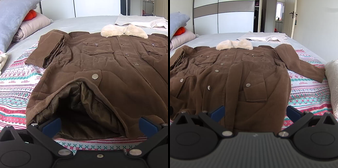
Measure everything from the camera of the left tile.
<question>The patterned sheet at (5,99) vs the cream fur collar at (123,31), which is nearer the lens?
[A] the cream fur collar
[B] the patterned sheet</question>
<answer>[B]</answer>
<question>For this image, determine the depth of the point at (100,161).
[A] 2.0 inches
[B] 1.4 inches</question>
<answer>[A]</answer>
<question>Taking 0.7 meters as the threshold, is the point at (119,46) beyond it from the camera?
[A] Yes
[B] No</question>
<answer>[B]</answer>
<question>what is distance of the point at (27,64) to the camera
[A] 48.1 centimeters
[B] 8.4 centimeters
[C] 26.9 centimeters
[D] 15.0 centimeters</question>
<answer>[A]</answer>
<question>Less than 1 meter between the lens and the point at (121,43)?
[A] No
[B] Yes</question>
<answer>[B]</answer>
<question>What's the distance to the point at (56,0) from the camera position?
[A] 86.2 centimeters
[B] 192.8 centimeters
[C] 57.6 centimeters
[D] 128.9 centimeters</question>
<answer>[B]</answer>
